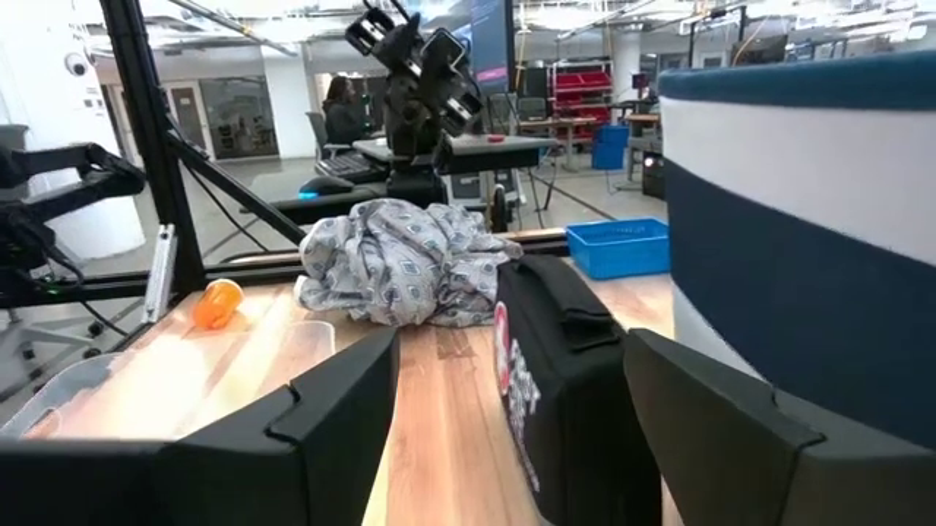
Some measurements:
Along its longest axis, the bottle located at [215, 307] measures 6.9 centimeters.
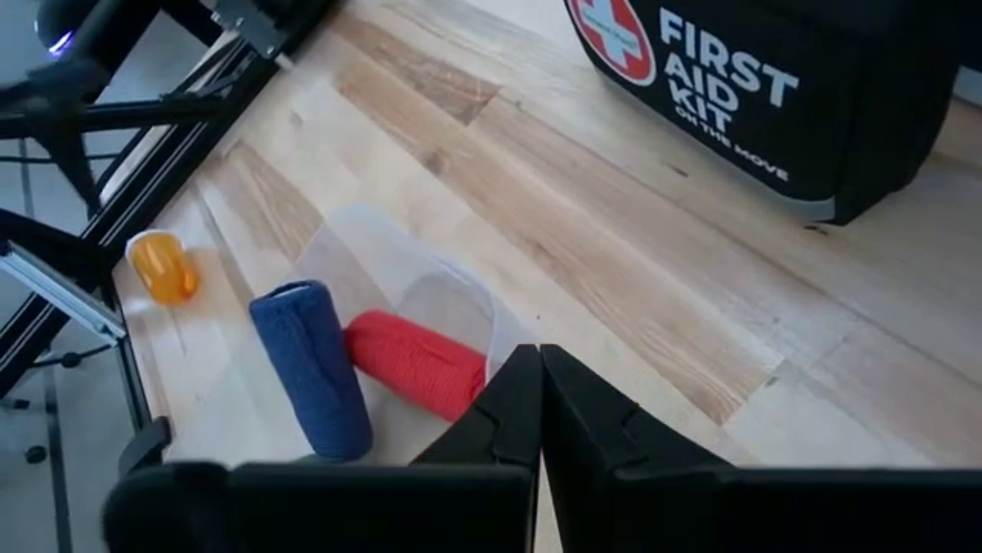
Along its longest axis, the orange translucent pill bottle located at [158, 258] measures 7.5 centimeters.
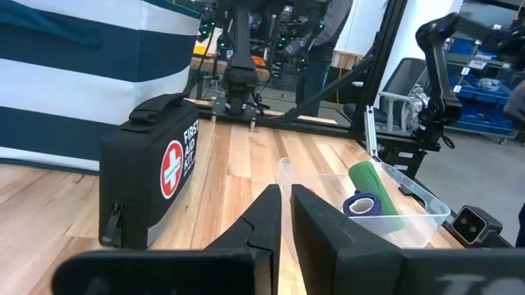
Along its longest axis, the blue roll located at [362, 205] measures 4.1 centimeters.
